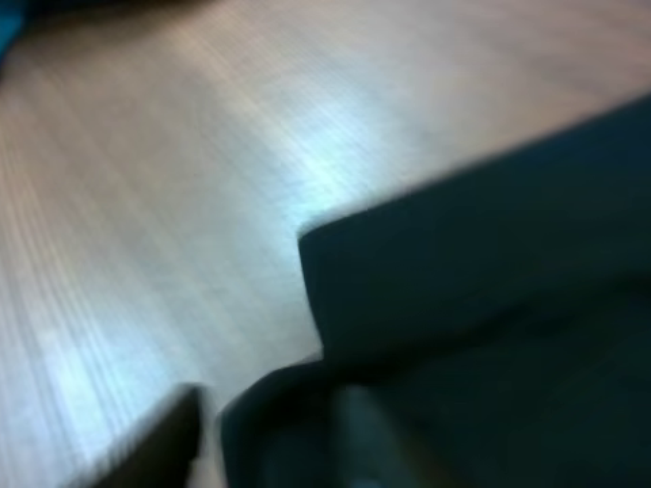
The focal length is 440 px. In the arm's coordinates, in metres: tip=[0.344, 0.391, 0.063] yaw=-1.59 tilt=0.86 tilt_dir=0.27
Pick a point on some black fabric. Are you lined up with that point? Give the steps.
Black fabric: at (511, 290)
Where the gripper would land if lowered straight down: (336, 410)
Offset right in the image ≈ 0.062 m
Offset up in the image ≈ 0.038 m
Image right, in the arm's axes = (cos(yaw), sin(yaw)) = (cos(-1.59), sin(-1.59)) = (-0.019, -1.000)
Image up, in the arm's axes = (-sin(yaw), cos(yaw)) = (1.000, -0.019)
Move = offset right × image right + offset up × image up = 0.062 × (-0.019, -1.000) + 0.038 × (1.000, -0.019) = (0.037, -0.063) m
Target = tip + move = (0.344, 0.391) + (0.037, -0.063) = (0.381, 0.328) m
Length of the move = √(0.037² + (-0.063)²) = 0.073 m
Lined up (within 0.02 m)? 0.073 ≥ 0.02, so no
